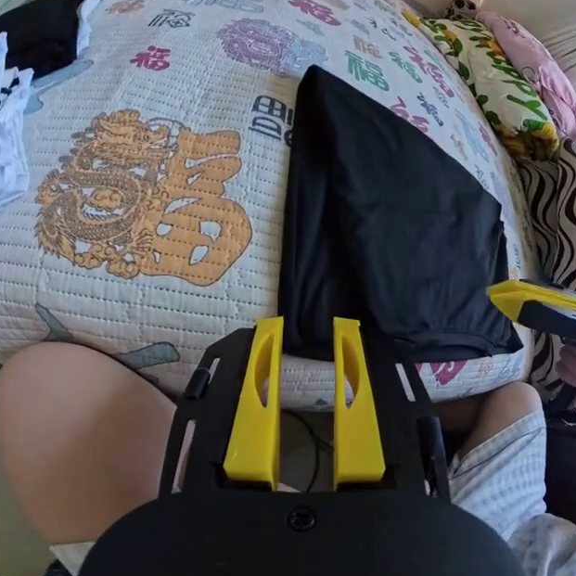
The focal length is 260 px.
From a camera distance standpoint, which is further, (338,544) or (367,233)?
(367,233)

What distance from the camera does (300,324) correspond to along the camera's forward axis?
256 mm

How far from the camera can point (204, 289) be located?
0.717 ft

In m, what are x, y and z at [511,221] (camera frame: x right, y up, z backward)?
(0.723, 0.241, -0.647)

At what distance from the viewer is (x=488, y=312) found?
41.0 cm

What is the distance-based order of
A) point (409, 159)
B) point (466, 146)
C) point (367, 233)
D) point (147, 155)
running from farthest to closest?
1. point (466, 146)
2. point (409, 159)
3. point (367, 233)
4. point (147, 155)

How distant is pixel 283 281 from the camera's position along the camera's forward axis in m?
0.255

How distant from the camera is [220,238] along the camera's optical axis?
0.239 metres

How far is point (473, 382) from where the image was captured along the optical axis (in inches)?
16.16

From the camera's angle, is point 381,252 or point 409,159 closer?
point 381,252

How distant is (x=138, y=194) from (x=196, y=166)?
66mm

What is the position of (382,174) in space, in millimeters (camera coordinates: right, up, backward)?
(128, 160, -331)

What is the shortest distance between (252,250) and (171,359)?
0.125 meters

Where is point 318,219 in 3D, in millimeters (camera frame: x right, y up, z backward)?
(33, 76, -283)

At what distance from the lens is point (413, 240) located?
0.344m

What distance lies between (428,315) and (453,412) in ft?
1.417

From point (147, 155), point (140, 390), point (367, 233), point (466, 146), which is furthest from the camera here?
point (466, 146)

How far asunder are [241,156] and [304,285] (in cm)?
15.8

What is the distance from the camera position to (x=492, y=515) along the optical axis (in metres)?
0.204

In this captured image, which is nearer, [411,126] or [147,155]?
[147,155]

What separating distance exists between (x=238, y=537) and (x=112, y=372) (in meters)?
0.197

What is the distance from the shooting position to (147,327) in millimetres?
196

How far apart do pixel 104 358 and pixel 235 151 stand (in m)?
0.241
